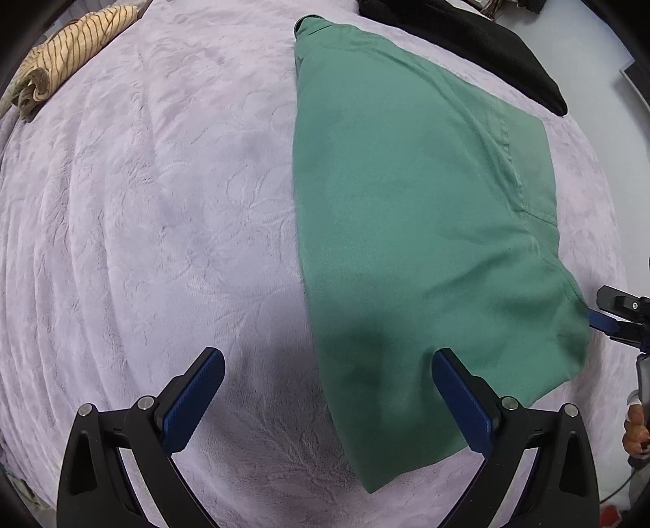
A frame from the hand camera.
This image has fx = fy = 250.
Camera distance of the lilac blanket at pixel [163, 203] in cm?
20.0 cm

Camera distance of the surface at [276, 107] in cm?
23.1 cm

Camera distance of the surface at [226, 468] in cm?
15.2 cm

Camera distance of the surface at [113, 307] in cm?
17.6 cm

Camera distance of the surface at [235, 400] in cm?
17.1 cm

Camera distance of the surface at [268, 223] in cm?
20.4 cm

